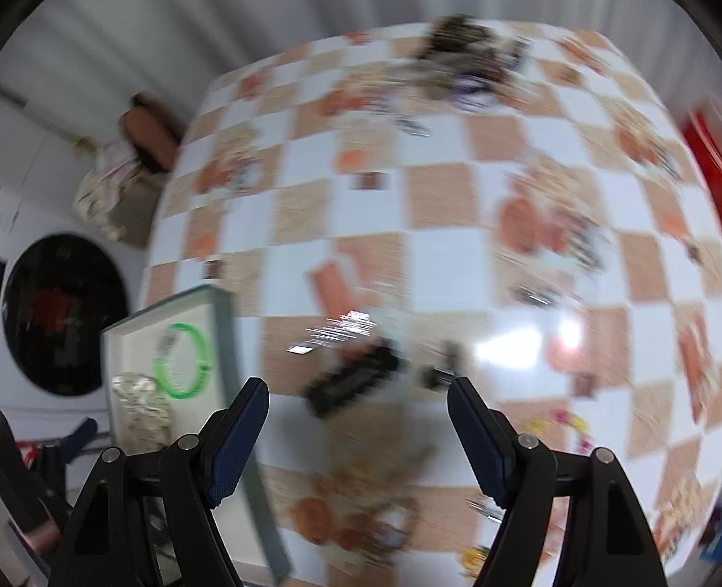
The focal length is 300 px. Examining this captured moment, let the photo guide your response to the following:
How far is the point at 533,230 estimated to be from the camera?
0.204 m

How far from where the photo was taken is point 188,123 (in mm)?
656

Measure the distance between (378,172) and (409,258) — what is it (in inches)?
3.49

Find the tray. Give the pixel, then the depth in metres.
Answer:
(125, 353), 0.288 metres

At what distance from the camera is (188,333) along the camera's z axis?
0.854 ft

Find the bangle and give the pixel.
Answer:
(183, 359)

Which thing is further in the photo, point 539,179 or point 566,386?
point 539,179

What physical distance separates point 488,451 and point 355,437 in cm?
15.6

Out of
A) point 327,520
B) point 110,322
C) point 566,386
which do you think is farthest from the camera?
point 110,322

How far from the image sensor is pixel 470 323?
0.203 meters

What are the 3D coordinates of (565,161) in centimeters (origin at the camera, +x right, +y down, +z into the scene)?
(19.2, -12.6, 20.7)

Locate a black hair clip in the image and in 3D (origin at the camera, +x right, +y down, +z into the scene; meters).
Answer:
(353, 379), at (-0.006, 0.064, 0.213)

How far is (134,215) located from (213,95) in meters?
0.934

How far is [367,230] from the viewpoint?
0.241 m

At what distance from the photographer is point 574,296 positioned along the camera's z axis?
18.4cm

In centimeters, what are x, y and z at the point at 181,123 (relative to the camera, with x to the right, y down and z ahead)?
(-53.2, -51.8, 65.4)

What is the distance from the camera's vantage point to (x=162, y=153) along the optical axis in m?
0.583

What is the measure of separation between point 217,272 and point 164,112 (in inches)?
27.96

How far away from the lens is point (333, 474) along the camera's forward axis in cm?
20.2

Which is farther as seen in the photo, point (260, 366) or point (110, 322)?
point (110, 322)
